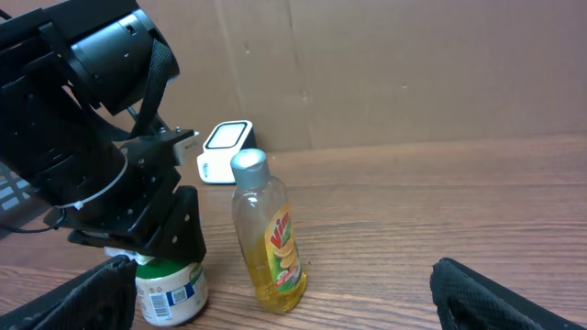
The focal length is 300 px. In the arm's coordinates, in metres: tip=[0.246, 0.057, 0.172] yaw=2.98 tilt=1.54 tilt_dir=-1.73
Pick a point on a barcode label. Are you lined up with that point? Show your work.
Barcode label: pixel (159, 305)
Where the gripper would land if it went straight down: below the picture
Gap right in the picture ≈ -0.150 m
Gap up in the picture ≈ 0.116 m
Picture right, in the arm's axes = (cos(yaw), sin(yaw)) = (cos(2.98), sin(2.98)) = (-0.987, 0.161)
Picture up, in the arm's axes = (-sin(yaw), cos(yaw)) = (-0.161, -0.987)
Move = gap right · picture right + gap up · picture up = -0.150 · (-0.987, 0.161) + 0.116 · (-0.161, -0.987) = (0.129, -0.139) m
Target = tip + move = (0.246, 0.057) + (0.129, -0.139) = (0.375, -0.082) m
Distance to move = √(0.129² + (-0.139)²) = 0.190 m
Lined up (within 0.02 m)? 0.190 ≥ 0.02, so no
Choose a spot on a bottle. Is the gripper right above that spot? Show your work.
Bottle: pixel (267, 239)
Where the gripper would land if it went straight down: below the picture
Gap right in the picture ≈ -0.039 m
Gap up in the picture ≈ 0.135 m
Picture right, in the arm's axes = (cos(yaw), sin(yaw)) = (cos(2.98), sin(2.98)) = (-0.987, 0.161)
Picture up, in the arm's axes = (-sin(yaw), cos(yaw)) = (-0.161, -0.987)
Move = gap right · picture right + gap up · picture up = -0.039 · (-0.987, 0.161) + 0.135 · (-0.161, -0.987) = (0.017, -0.140) m
Target = tip + move = (0.246, 0.057) + (0.017, -0.140) = (0.263, -0.083) m
Distance to move = √(0.017² + (-0.140)²) = 0.141 m
Lined up (within 0.02 m)? 0.141 ≥ 0.02, so no
